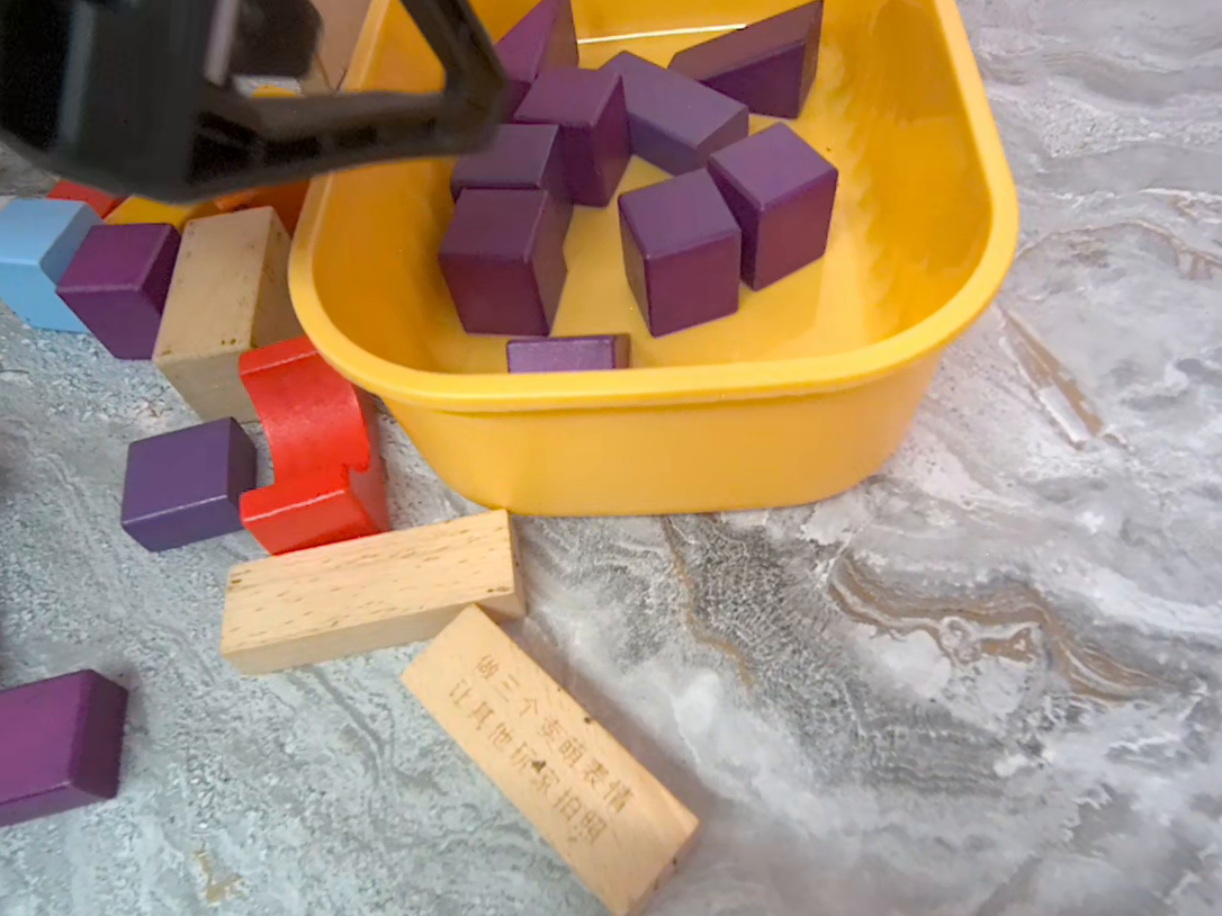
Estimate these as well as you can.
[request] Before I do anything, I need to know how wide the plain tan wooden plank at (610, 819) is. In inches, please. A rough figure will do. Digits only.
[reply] 1
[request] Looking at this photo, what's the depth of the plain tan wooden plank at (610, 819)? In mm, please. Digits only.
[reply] 161
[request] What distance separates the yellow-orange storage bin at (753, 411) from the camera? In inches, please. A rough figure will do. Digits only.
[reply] 6
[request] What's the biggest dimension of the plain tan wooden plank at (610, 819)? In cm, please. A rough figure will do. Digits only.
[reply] 7
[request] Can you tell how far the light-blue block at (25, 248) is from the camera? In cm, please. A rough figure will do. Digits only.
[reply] 25
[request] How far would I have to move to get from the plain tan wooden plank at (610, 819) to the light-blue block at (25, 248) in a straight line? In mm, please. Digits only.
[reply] 259
